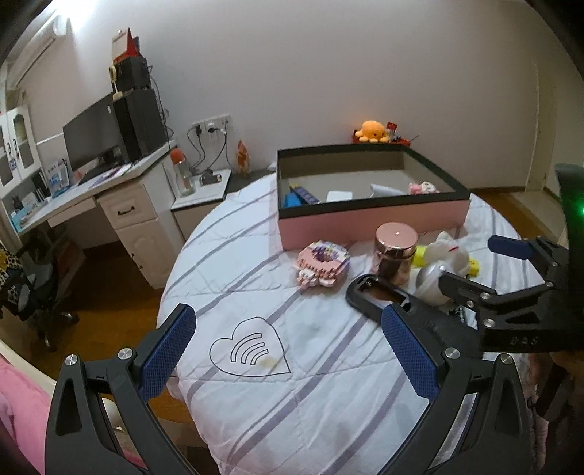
If the small pink block-built toy @ (323, 262) were stacked directly on top of the yellow highlighter @ (473, 264), which way would the small pink block-built toy @ (323, 262) have to shift sideways in the image: left or right?
=> Right
To guard the yellow highlighter @ (473, 264) against a sideways collision with the small pink block-built toy @ (323, 262), on which side of the yellow highlighter @ (473, 264) should a bumper go, left or right?
=> Left
